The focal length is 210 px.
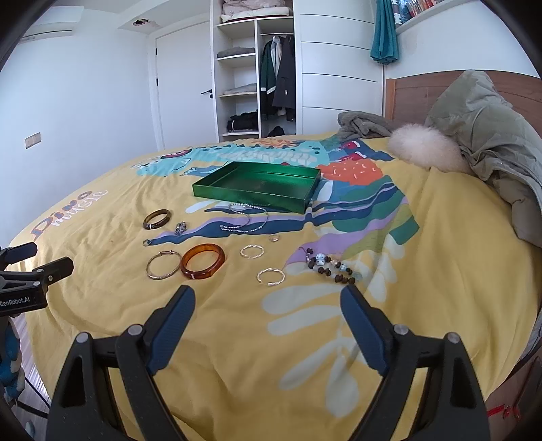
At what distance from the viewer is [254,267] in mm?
310

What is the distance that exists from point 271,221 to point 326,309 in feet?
0.753

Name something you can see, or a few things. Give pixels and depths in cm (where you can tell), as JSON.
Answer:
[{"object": "thin gold bangle", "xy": [163, 265]}, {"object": "green tray", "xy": [251, 196], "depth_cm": 46.7}, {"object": "silver necklace", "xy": [263, 218]}, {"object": "beaded bracelet", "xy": [334, 268]}, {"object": "dark bangle", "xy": [157, 219]}, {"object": "amber bangle", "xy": [202, 260]}]

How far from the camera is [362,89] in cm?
129.2

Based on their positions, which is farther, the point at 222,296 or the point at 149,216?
the point at 149,216

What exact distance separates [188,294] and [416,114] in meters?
1.293

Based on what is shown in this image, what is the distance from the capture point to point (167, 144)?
7.905 feet

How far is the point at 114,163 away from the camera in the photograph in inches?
68.19

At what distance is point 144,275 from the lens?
0.993 feet

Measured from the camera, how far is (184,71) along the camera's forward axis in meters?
1.833

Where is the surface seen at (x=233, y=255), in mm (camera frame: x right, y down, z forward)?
(-58, 44, 338)

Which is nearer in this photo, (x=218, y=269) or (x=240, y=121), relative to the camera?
(x=218, y=269)

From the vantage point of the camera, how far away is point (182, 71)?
72.13 inches

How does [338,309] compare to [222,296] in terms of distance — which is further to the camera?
[222,296]

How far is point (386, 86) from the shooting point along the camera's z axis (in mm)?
1070

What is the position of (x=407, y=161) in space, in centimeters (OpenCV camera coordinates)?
(37.5, -17.8, 44.8)

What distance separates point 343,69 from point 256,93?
0.782m

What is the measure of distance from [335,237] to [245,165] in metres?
0.441
